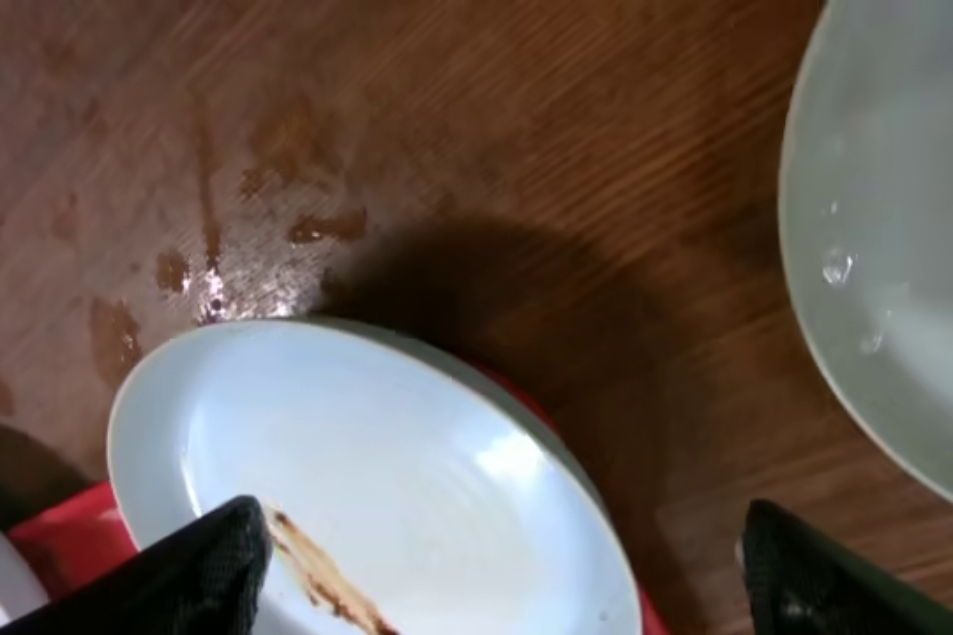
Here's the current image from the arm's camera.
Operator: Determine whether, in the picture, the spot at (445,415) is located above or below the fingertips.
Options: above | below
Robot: above
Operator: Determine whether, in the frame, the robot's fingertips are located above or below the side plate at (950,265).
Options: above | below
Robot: below
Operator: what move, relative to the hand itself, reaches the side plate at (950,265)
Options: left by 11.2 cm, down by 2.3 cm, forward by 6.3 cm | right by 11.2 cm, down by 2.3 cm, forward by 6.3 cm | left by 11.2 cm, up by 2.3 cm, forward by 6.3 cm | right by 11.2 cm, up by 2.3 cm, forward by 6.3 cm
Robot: right by 11.2 cm, up by 2.3 cm, forward by 6.3 cm
